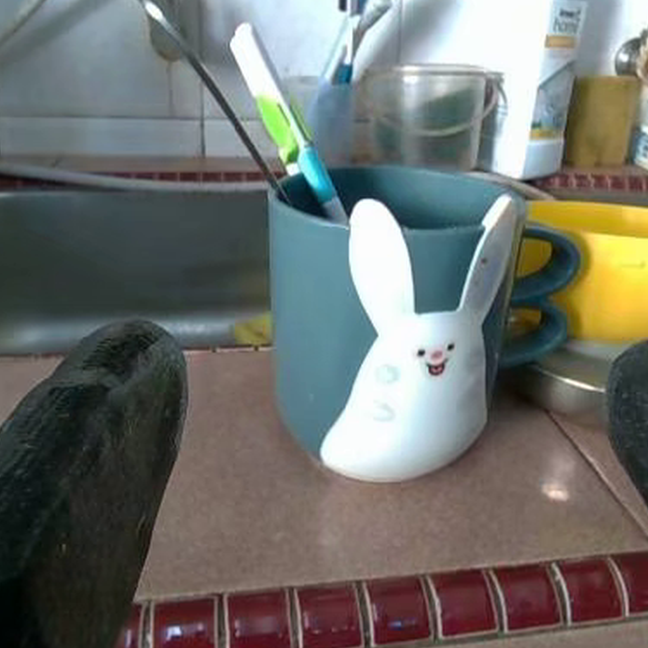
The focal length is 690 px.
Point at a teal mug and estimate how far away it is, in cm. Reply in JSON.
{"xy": [393, 301], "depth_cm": 19.7}
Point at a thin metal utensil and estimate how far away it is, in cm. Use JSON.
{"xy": [147, 2], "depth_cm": 55.1}
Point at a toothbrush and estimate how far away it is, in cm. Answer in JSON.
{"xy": [285, 127], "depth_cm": 23.6}
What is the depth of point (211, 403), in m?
0.28
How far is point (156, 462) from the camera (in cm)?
8.9
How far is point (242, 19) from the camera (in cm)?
64.4
